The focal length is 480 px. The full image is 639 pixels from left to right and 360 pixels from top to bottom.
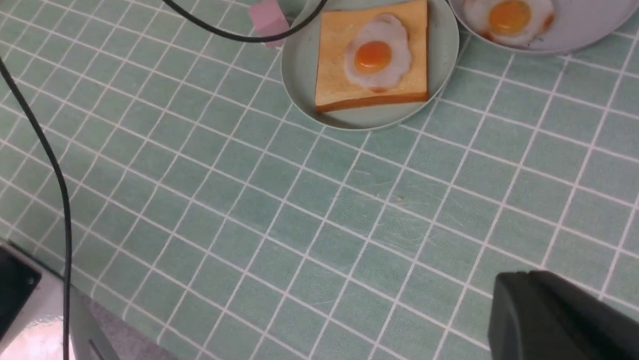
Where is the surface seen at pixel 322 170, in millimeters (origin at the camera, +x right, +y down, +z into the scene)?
(3, -10, 502)

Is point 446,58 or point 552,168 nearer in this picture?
point 552,168

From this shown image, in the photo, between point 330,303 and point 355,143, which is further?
point 355,143

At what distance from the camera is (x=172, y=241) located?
52.6 centimetres

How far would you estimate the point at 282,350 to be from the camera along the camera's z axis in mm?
446

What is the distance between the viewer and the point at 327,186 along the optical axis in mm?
494

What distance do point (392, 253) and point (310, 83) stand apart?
0.22 m

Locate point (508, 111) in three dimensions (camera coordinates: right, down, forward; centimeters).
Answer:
(18.3, -6.6, 46.4)

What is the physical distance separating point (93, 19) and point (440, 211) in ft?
1.82

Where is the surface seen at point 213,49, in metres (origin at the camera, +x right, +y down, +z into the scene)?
(-0.132, -0.162, 0.610)

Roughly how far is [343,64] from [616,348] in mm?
462

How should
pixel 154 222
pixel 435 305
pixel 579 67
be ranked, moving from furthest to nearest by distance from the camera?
pixel 154 222 > pixel 579 67 > pixel 435 305

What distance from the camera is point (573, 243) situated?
40.3cm

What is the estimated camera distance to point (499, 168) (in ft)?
1.47

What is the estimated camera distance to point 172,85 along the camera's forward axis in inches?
23.90

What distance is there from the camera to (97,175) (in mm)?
588

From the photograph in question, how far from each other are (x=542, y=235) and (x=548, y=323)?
0.36 meters

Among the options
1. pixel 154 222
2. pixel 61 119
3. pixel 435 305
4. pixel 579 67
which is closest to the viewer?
pixel 435 305

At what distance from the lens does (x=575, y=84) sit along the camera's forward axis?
0.45 m

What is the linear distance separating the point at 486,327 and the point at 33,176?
0.56 meters

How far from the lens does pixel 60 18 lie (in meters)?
0.72

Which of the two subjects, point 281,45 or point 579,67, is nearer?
point 579,67
